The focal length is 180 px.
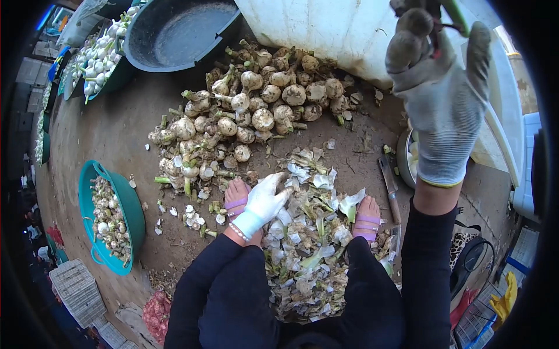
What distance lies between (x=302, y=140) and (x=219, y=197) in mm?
328

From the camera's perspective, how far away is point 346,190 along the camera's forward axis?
524 millimetres

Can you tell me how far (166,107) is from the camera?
62.4cm

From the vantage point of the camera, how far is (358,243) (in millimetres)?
414

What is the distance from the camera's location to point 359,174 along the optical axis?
0.514 meters

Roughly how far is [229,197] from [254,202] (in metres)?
0.177

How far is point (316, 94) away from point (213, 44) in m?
0.321

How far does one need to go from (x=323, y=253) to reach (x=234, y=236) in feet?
1.096

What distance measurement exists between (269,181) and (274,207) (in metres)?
0.056

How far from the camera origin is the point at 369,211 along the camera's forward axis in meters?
0.483

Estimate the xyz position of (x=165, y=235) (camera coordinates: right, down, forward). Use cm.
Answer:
(-46.2, 26.7, 64.9)

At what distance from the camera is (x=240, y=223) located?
0.343m

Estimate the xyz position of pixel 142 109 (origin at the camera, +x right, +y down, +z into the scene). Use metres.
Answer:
(-0.574, -0.291, 0.607)

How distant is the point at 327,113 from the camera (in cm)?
50.3

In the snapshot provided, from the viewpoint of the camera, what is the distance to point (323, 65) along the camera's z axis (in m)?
0.427

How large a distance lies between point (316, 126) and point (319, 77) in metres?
0.152

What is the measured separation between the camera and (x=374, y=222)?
47.9 cm

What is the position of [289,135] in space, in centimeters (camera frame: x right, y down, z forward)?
(5.4, -11.8, 53.1)
